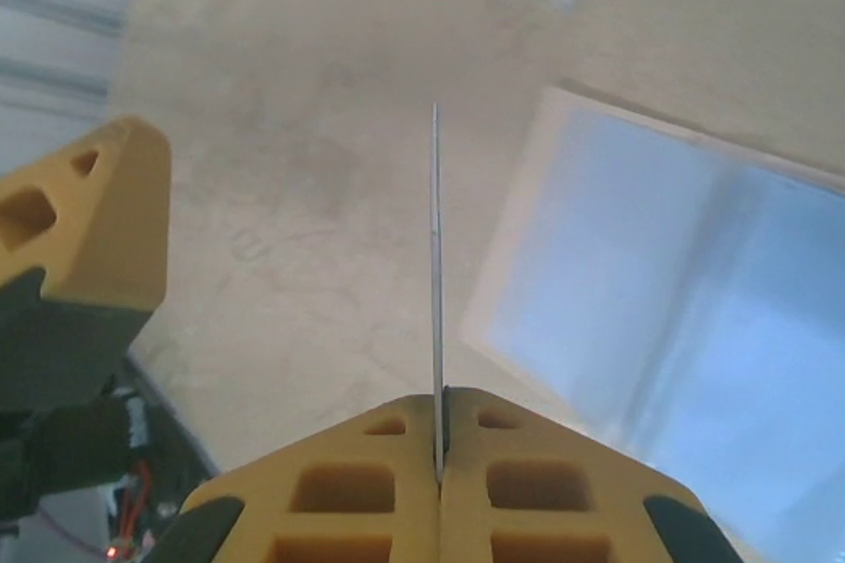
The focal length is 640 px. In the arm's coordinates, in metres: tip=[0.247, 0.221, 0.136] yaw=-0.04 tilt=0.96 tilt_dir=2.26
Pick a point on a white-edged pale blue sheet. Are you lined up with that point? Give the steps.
White-edged pale blue sheet: at (737, 344)
Going straight down, the gripper lands at: (747, 371)
Gap right in the image: about -0.002 m
Gap up in the image: about 0.008 m
Image right, in the arm's axes = (cos(yaw), sin(yaw)) = (cos(-0.04), sin(-0.04)) = (0.999, -0.040)
Image up, in the arm's axes = (-sin(yaw), cos(yaw)) = (0.040, 0.999)
Move = gap right * image right + gap up * image up = -0.002 * (0.999, -0.040) + 0.008 * (0.040, 0.999) = (-0.002, 0.008) m
Goal = tip + move = (0.247, 0.221) + (-0.002, 0.008) = (0.245, 0.229) m
Distance to move = sqrt((-0.002)^2 + 0.008^2) = 0.008 m
Lined up (within 0.02 m)? 0.008 < 0.02, so yes
